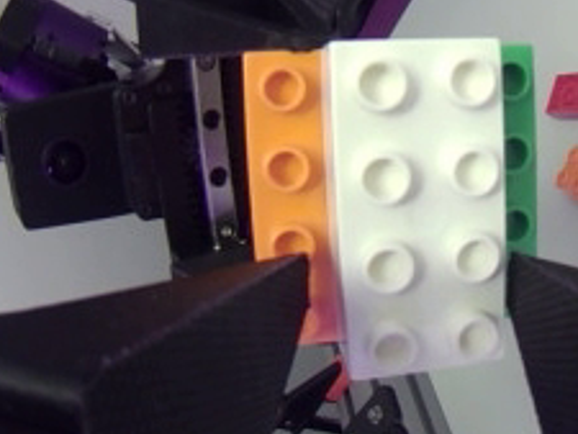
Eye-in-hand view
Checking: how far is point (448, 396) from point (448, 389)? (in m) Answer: 0.006 m
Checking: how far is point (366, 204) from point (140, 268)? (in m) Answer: 1.877 m
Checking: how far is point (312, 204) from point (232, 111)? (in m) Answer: 0.092 m
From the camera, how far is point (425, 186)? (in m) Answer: 0.110 m
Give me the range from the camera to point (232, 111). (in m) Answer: 0.200 m
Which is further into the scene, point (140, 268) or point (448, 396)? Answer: Point (140, 268)
